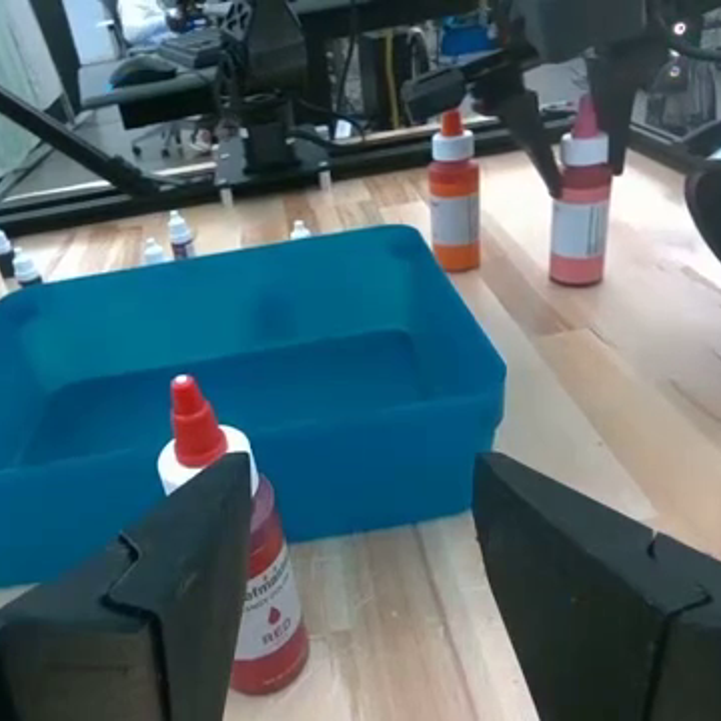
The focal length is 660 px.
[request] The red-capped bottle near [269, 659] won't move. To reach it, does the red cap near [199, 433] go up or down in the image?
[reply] down
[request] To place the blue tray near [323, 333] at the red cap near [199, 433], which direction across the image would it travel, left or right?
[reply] left
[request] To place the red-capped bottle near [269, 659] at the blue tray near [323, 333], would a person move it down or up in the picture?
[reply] up
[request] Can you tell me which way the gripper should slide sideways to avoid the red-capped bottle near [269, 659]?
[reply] right
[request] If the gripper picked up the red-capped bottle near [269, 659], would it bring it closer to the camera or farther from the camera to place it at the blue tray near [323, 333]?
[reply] farther
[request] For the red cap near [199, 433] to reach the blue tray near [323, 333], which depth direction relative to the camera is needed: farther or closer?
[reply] farther
